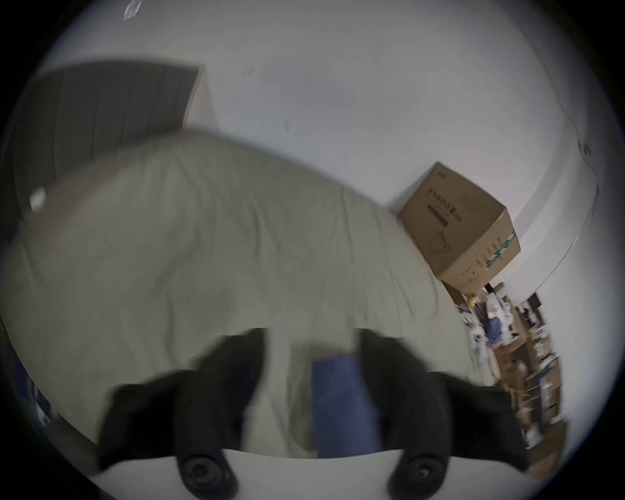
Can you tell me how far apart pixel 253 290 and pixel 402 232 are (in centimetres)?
93.7

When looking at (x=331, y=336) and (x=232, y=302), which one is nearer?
(x=232, y=302)

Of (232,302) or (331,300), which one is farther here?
(331,300)

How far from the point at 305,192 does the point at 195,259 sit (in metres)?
0.497

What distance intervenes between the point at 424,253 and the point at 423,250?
24 mm

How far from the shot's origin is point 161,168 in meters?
0.372

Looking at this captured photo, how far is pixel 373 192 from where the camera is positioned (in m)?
1.128

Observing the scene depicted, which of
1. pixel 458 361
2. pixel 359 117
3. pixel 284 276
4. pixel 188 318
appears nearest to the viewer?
pixel 188 318

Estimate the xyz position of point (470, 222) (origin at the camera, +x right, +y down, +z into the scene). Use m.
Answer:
(0.768, -0.140, 0.681)

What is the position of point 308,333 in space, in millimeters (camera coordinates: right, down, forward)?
(-7, 132, 276)

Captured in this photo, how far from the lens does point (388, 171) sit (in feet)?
3.388

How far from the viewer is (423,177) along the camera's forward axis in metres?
1.044

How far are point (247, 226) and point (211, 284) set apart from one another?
0.548 ft

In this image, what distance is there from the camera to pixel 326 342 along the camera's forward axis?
0.910 ft

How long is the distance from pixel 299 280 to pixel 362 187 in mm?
947

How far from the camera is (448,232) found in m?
0.795

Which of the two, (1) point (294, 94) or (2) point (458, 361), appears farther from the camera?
(1) point (294, 94)

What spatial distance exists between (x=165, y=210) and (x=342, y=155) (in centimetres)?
94.9

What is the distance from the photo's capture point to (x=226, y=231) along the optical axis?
0.342m

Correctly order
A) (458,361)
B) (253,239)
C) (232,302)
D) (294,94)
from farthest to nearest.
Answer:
(294,94) > (458,361) > (253,239) > (232,302)

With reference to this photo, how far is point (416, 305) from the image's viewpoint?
497 mm

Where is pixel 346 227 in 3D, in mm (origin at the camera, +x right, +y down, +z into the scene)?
(115, -81, 619)

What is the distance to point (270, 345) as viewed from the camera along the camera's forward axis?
0.233 metres
